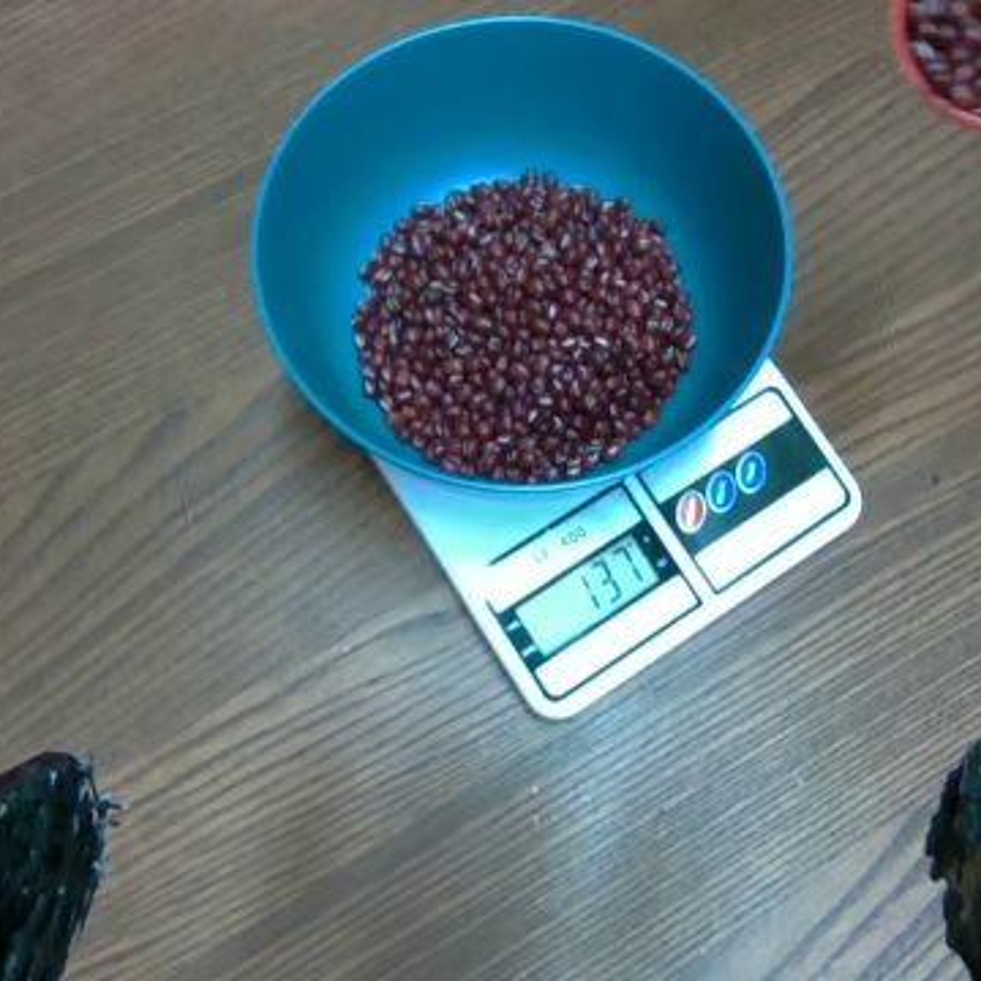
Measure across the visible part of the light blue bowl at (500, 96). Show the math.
True size ≈ 16.9 cm
Edge pixels: (254, 253), (791, 253)
Apparent size = 791 − 254 = 537 px
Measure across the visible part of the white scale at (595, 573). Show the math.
True size ≈ 15.1 cm
Edge pixels: (463, 598), (792, 393)
Apparent size = √((792 − 463)² + (598 − 393)²) = 388 px
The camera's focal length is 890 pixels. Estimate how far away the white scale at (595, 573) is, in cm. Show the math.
Distance = focal length × true size / apparent size = 890 × 15.1 / 388 = 34.6 cm
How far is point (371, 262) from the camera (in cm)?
33.4
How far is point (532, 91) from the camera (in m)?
0.320
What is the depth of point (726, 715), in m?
0.334
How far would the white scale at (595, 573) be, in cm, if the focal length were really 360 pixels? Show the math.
Distance = focal length × true size / apparent size = 360 × 15.1 / 388 = 14.0 cm
